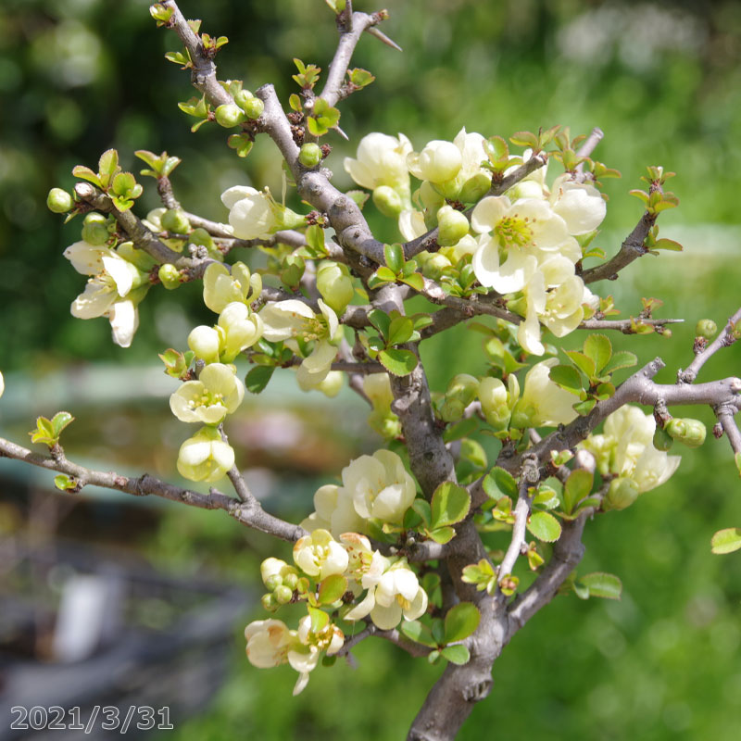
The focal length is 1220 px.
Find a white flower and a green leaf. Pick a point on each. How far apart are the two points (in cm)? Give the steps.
White flower: at (106, 289), depth ≈ 39.7 cm
Green leaf: at (449, 505), depth ≈ 37.4 cm
Offset across the image ≈ 12.9 cm
Depth offset = 39.7 - 37.4 = 2.3 cm
Total distance = sqrt(offset across the image^2 + depth offset^2) = sqrt(12.9^2 + 2.3^2) = 13.1 cm
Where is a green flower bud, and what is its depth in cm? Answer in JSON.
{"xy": [334, 285], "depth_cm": 37.8}
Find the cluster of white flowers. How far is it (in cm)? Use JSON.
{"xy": [498, 225], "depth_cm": 36.1}
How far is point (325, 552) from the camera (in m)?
0.36
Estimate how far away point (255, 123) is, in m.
0.39
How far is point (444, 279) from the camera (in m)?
0.38
